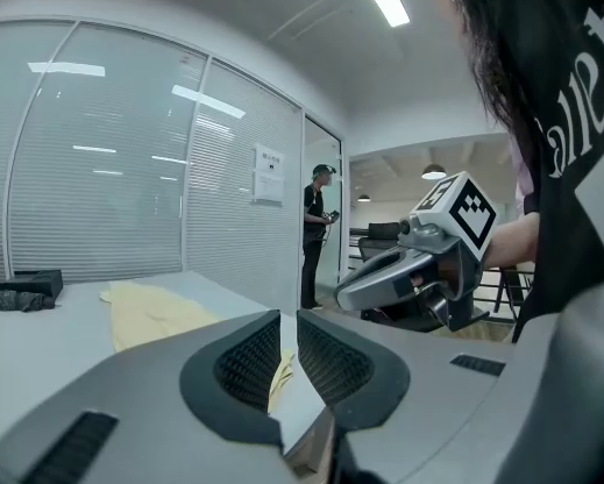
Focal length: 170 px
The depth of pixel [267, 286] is 4.9 feet.
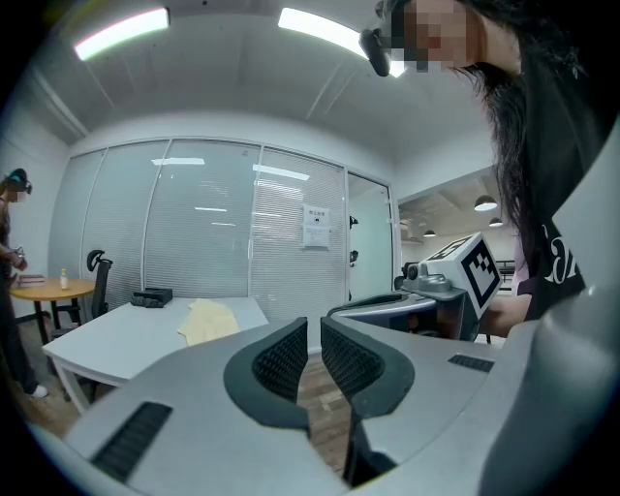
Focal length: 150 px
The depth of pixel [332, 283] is 5.4 feet.
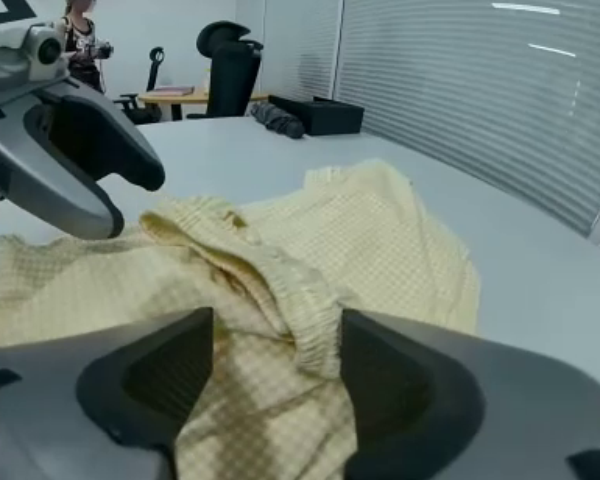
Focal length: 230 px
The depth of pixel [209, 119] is 2.1 feet.
